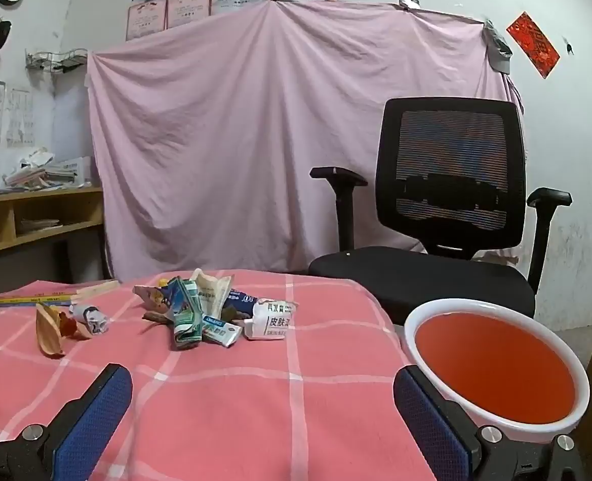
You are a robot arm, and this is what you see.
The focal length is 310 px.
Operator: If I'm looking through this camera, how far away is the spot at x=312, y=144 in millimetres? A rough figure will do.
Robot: Around 1130 mm.
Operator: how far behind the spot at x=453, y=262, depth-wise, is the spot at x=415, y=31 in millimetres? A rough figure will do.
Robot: Around 377 mm.
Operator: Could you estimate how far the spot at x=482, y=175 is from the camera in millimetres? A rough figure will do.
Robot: Around 763 mm.
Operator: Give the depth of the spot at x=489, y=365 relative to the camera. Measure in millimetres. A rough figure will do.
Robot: Around 393 mm.
